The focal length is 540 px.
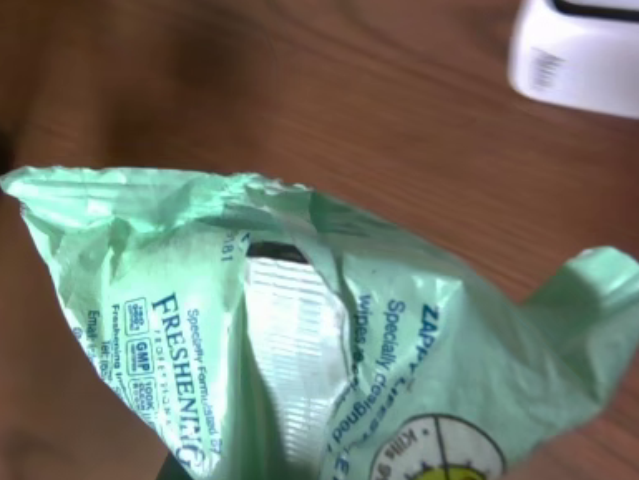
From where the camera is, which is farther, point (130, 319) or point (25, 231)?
point (25, 231)

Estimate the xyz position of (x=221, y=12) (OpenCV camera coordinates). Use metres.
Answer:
(-0.088, -0.203, 0.477)

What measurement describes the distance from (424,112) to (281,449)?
1.171 feet

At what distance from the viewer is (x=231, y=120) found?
1.464 feet

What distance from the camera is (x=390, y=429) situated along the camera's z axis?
0.062 m

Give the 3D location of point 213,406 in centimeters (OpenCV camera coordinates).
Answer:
(-1.3, 2.0, 6.4)

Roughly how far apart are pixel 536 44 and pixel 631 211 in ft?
0.369

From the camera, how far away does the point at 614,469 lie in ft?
1.010

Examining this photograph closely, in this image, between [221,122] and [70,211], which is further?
[221,122]

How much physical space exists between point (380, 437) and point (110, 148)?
481 millimetres

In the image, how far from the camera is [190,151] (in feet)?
1.486

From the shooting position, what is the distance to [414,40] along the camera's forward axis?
408mm

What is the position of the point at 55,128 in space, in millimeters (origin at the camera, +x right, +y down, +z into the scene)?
(-265, -112, 515)

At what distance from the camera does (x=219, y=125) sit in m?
0.449

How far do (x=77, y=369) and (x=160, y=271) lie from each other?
0.427 m

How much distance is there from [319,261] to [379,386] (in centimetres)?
1.6

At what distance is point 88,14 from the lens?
1.760 ft

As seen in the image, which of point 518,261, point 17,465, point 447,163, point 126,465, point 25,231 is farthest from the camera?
point 25,231

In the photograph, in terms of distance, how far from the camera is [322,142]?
0.413 metres

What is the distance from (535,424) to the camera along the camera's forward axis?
63 millimetres

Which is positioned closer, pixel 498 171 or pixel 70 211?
pixel 70 211

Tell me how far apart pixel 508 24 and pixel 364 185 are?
146mm

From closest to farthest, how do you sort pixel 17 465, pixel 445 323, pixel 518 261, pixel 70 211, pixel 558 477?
1. pixel 445 323
2. pixel 70 211
3. pixel 558 477
4. pixel 518 261
5. pixel 17 465
